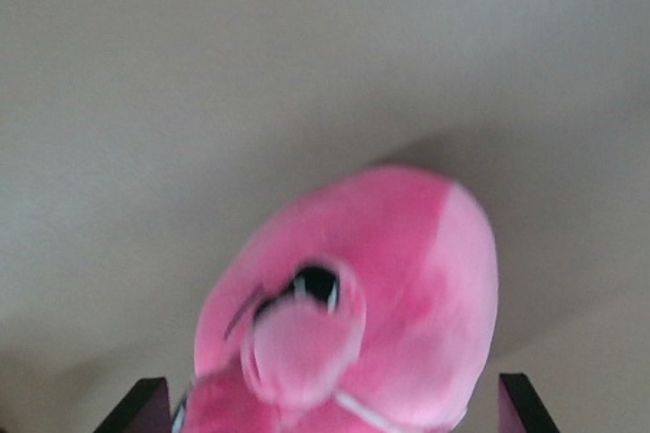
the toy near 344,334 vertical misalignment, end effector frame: up 4 mm
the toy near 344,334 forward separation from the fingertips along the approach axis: 29 mm
